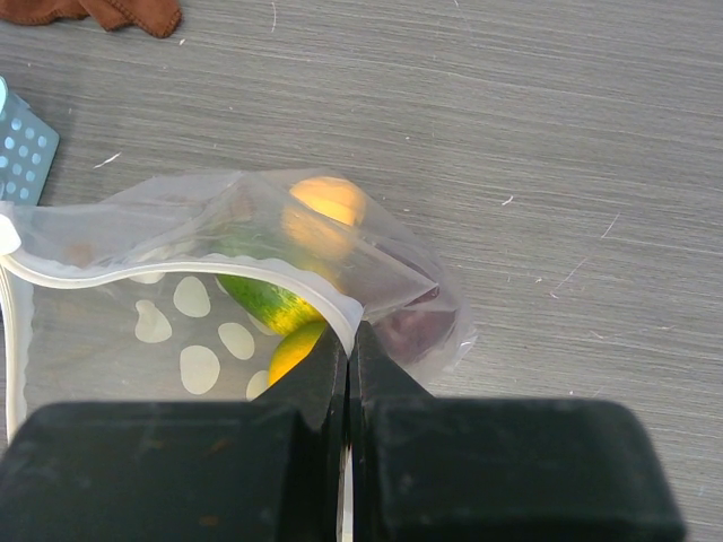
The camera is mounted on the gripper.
Depth reading at the spot at column 70, row 124? Answer in a sentence.
Answer: The picture puts the spot at column 70, row 124 at a depth of 375 millimeters.
In this picture, how far from the camera is the spot at column 362, row 204? Answer in a sentence.
Answer: The scene depth at the spot at column 362, row 204 is 374 millimeters.
Estimate the distance between the camera and the spot at column 530, row 211. Answer in a sentence.
Answer: Looking through the camera, the spot at column 530, row 211 is about 381 millimeters away.
Identify the one closer to the camera: the spot at column 419, row 521 or the spot at column 388, row 115. Answer in a sentence.
Answer: Out of the spot at column 419, row 521 and the spot at column 388, row 115, closest to the camera is the spot at column 419, row 521.
Depth estimate for the spot at column 339, row 55, please. Answer in a sentence.
Answer: The spot at column 339, row 55 has a depth from the camera of 391 millimeters.
How long would a straight line from the spot at column 362, row 204 to the spot at column 419, row 521 be? Answer in a sentence.
Answer: The distance from the spot at column 362, row 204 to the spot at column 419, row 521 is 353 millimeters.
Length of the straight line joining the spot at column 339, row 55 and the spot at column 566, row 323? Answer in a sentence.
Answer: A straight line from the spot at column 339, row 55 to the spot at column 566, row 323 would be 304 millimeters long.
